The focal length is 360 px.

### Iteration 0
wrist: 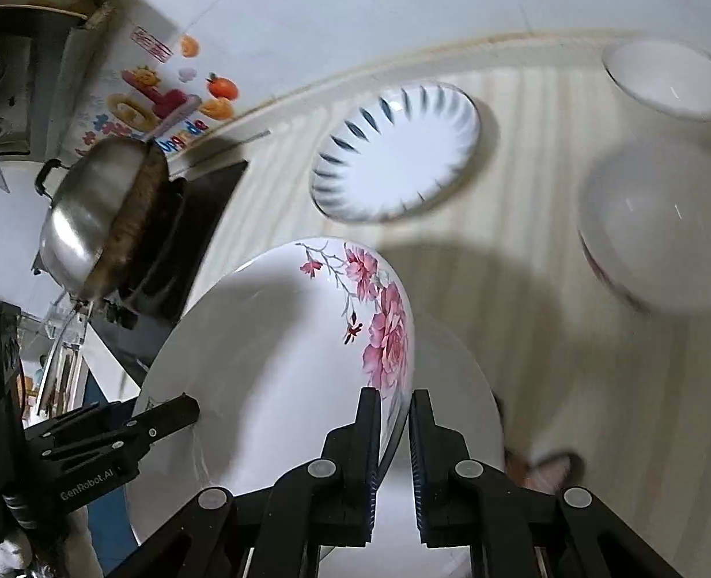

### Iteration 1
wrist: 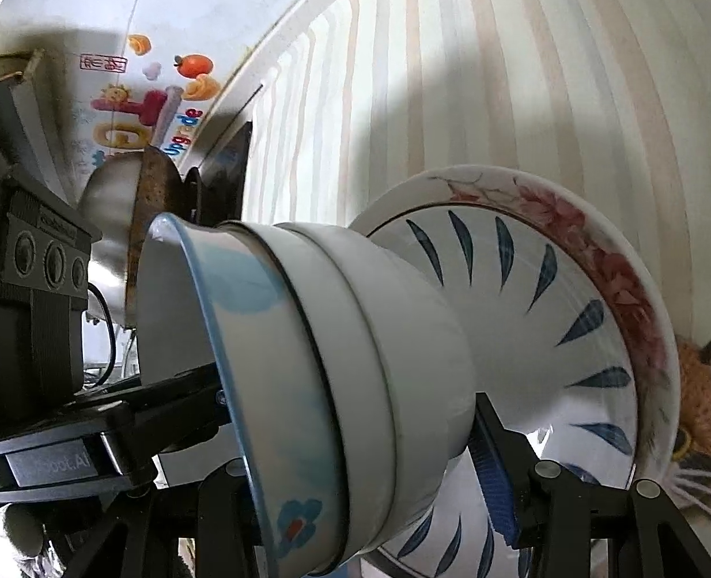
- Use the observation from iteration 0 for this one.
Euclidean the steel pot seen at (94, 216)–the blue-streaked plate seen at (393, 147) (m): 0.407
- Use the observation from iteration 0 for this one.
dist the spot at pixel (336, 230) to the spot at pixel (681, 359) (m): 0.308
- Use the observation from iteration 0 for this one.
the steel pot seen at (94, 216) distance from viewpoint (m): 0.391
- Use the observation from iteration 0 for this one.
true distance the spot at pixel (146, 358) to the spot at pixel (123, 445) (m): 0.378
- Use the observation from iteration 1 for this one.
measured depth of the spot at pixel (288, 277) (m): 0.070
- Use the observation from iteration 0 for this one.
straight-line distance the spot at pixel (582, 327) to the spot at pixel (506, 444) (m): 0.088
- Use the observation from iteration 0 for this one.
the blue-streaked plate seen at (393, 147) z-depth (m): 0.346
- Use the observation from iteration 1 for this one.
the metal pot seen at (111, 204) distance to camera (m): 0.382
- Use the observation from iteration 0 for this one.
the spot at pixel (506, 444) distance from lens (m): 0.189
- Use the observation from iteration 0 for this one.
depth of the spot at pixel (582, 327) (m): 0.188
